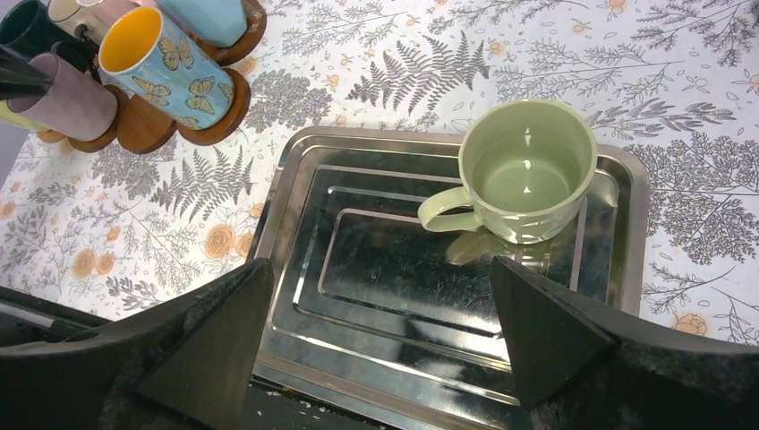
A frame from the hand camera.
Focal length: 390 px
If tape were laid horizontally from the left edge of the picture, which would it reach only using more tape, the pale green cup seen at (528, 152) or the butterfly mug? the pale green cup
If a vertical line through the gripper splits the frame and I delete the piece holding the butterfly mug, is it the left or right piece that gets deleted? left
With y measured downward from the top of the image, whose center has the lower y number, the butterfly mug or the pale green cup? the butterfly mug
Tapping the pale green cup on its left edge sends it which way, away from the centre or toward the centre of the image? away from the centre
